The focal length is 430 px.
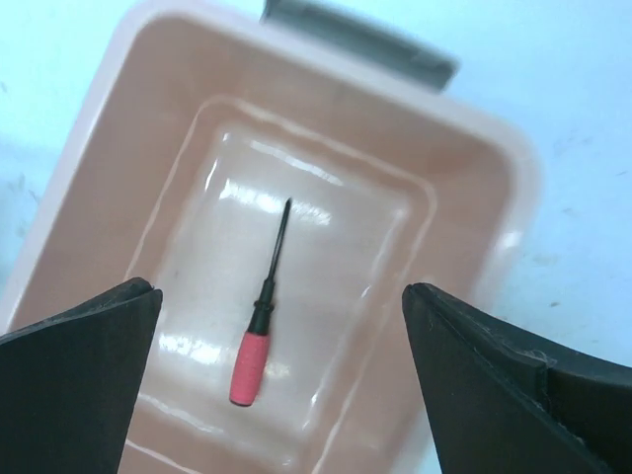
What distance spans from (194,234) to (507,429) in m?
0.29

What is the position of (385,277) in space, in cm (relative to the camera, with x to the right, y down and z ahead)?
(5.3, 3.2, 33.6)

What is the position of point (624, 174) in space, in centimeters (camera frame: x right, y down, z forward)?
(23.9, -4.9, 34.7)

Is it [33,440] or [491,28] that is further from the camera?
[491,28]

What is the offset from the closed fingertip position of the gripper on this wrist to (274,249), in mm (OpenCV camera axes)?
(-20, -8, 190)

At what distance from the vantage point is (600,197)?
0.35m

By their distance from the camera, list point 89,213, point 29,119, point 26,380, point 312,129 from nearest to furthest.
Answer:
point 26,380 < point 89,213 < point 312,129 < point 29,119

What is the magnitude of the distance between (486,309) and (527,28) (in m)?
0.26

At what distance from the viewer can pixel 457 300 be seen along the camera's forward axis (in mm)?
118

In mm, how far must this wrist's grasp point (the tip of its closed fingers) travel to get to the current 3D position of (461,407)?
70

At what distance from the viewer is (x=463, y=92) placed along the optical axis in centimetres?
34.3

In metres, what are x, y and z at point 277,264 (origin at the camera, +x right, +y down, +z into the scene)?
(-0.031, 0.021, 0.339)

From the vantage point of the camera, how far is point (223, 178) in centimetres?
33.7

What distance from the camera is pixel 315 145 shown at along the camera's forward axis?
0.32 m

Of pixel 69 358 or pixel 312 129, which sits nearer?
pixel 69 358

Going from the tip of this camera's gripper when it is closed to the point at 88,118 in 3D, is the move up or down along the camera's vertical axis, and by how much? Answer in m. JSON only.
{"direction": "up", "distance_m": 0.074}

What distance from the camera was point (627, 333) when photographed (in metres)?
0.35

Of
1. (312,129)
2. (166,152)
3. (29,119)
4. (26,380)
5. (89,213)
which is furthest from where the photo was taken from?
(29,119)

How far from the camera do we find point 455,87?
13.47 inches

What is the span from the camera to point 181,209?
1.087 ft

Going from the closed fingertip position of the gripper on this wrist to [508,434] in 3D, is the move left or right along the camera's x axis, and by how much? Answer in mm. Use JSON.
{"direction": "right", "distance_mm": 49}

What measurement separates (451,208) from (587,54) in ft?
0.64

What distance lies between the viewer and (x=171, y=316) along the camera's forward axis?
33.7cm

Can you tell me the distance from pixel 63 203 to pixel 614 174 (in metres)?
0.39

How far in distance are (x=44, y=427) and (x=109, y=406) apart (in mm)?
29

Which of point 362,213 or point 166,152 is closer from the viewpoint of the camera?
point 166,152

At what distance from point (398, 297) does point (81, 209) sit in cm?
21.1
